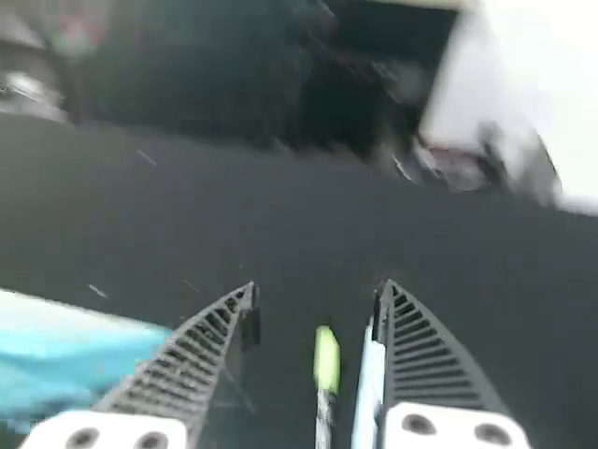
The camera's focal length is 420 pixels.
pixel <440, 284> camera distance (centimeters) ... 33.3
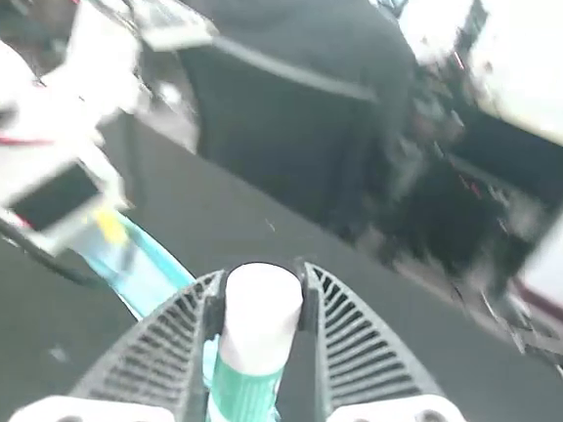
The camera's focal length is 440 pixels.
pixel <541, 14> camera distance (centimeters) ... 144.5
